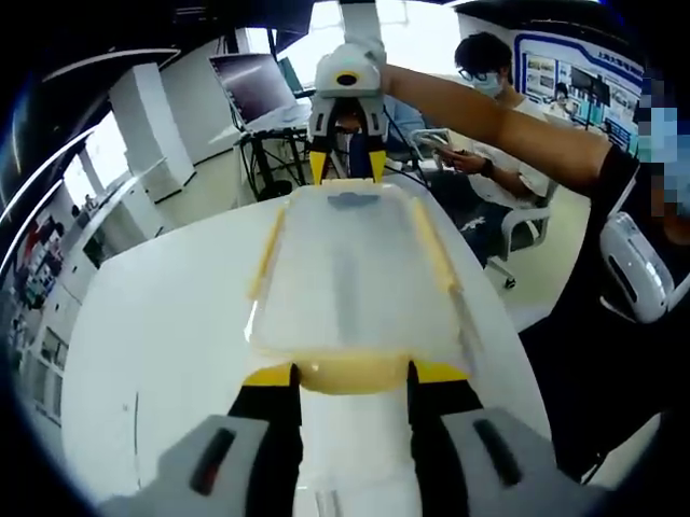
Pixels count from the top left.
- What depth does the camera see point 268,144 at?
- about 195.7 centimetres
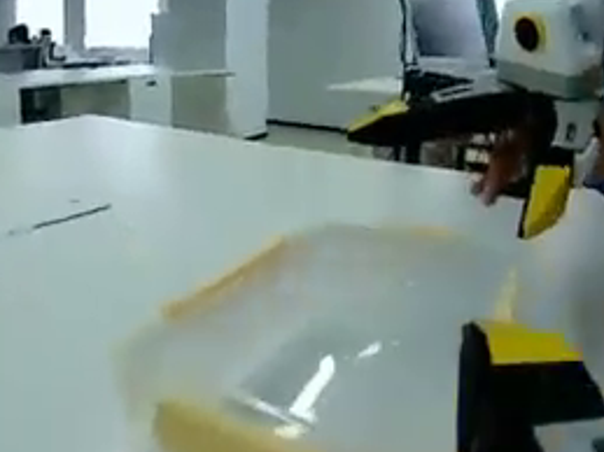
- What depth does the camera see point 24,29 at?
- about 427.3 centimetres
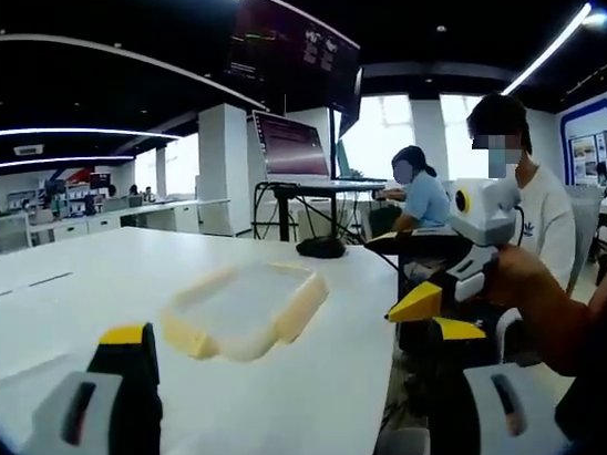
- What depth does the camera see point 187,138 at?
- about 477.6 centimetres
